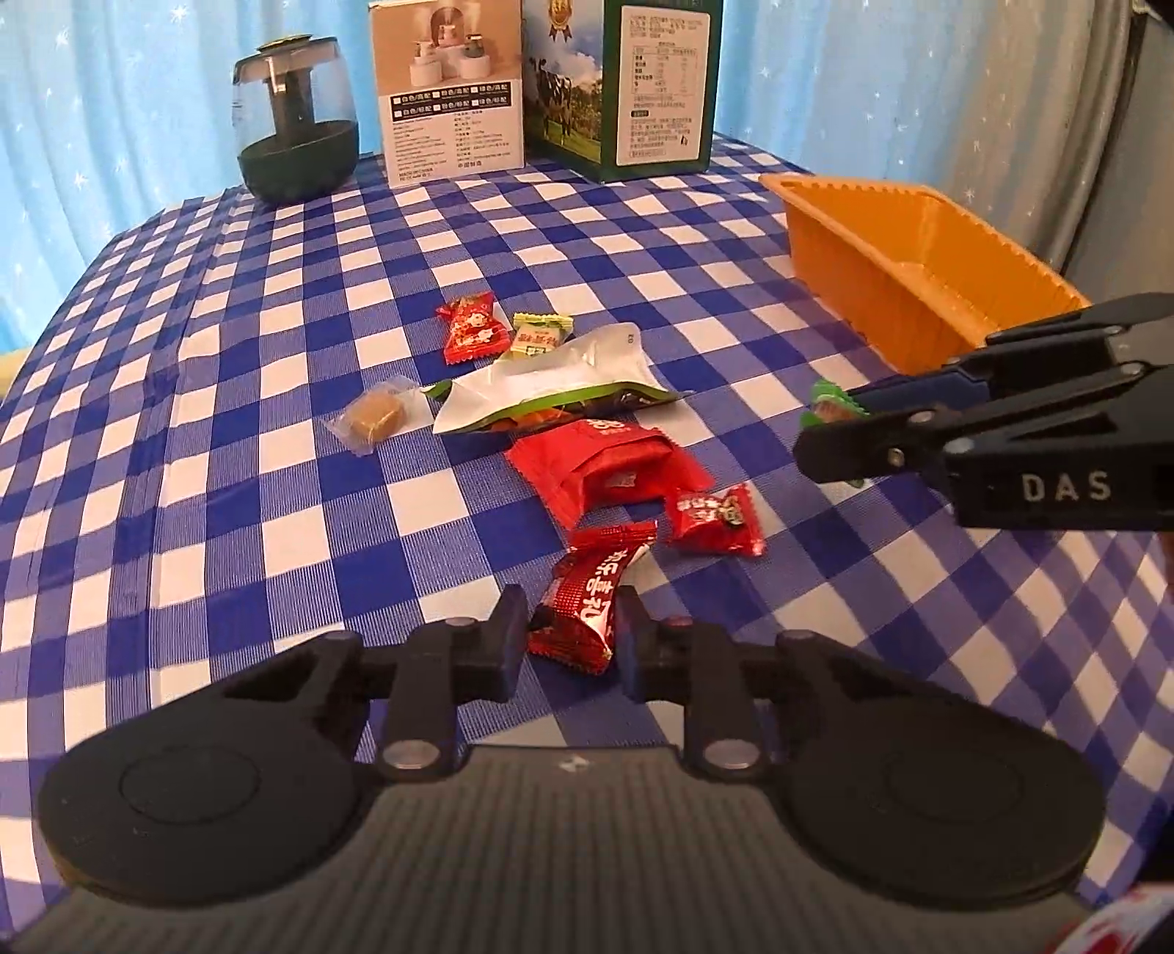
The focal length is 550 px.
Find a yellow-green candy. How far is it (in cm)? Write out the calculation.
Position in the image: (540, 335)
Edges: (513, 336), (569, 336)
Apparent span = 569 - 513 = 56 px
True span ≈ 2.8 cm
Distance from the camera = focal length * true span / apparent span = 550 * 2.8 / 56 = 27.5 cm
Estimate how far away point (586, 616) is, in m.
0.144
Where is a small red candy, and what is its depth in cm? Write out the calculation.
Position in the image: (712, 518)
Edges: (707, 492), (718, 554)
Apparent span = sqrt((718 - 707)^2 + (554 - 492)^2) = 63 px
True span ≈ 2.3 cm
Distance from the camera = focal length * true span / apparent span = 550 * 2.3 / 63 = 20.1 cm
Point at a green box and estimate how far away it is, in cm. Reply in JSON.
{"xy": [639, 81], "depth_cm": 37.6}
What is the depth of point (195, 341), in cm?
27.5
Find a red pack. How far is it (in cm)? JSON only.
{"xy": [610, 470], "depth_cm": 19.3}
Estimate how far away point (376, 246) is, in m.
0.350
